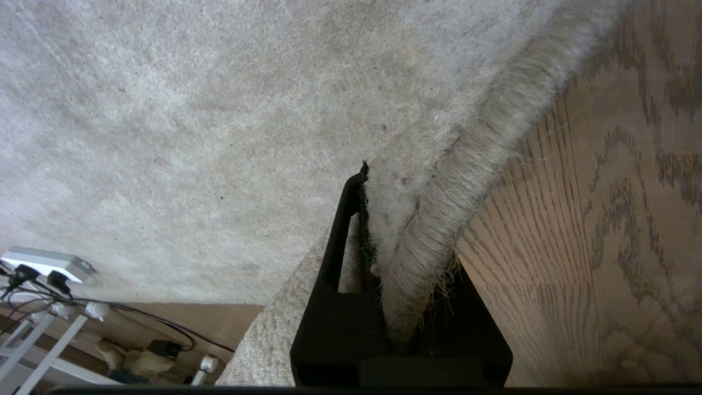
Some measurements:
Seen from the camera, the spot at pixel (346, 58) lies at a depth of 24.0 centimeters.
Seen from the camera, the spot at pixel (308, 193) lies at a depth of 35.9 centimeters.
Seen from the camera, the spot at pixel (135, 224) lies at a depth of 52.7 centimeters.
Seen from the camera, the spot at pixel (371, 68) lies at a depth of 24.1 centimeters.
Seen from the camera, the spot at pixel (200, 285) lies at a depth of 63.8 centimeters.
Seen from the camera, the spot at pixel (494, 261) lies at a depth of 36.7 centimeters.
